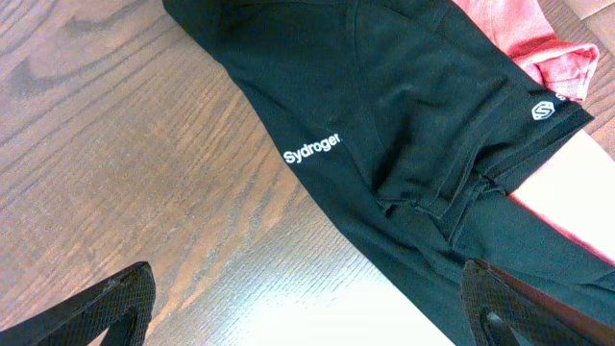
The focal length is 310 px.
Which way to the red-orange cloth at (558, 61) from the tool tip, left or right?
Answer:
Right.
I'm the arm. In my wrist camera, how far is the red-orange cloth at (558, 61) above or below where I'm pointing?
Answer:
Up by 1.8 inches.
What move in the gripper's own frame would carry the fingertips to the black fabric garment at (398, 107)?
Answer:
Right by 3.4 inches; up by 0.2 inches; forward by 8.8 inches.
